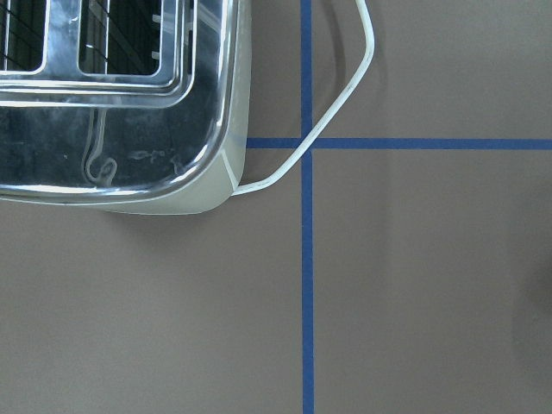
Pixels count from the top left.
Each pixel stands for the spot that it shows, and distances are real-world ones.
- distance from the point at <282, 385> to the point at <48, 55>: 12 inches
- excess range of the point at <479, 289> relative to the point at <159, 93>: 7 inches
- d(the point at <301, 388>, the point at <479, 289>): 7 inches
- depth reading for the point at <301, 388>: 14 inches
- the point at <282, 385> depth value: 14 inches
